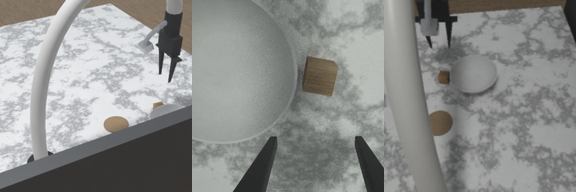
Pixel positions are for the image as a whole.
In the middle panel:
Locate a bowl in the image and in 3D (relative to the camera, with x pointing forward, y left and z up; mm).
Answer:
(214, 66), at (289, 84, 34)

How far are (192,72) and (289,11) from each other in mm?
130

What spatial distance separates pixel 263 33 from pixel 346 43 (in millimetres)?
96

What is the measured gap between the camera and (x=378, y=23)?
0.879 ft

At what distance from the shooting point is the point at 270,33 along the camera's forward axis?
253 millimetres

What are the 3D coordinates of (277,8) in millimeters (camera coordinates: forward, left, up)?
(267, 11, 95)

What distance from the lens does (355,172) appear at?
34.2 centimetres

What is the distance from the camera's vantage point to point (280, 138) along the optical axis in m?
0.325

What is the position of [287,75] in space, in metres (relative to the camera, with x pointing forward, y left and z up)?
(0.257, 0.000, 0.022)

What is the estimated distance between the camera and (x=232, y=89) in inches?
11.73

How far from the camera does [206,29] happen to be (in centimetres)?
27.3

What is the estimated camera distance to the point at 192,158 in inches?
13.36

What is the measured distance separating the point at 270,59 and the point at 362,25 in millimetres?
111

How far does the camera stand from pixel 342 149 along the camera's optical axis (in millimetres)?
329

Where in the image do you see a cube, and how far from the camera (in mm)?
(319, 76), 258 mm
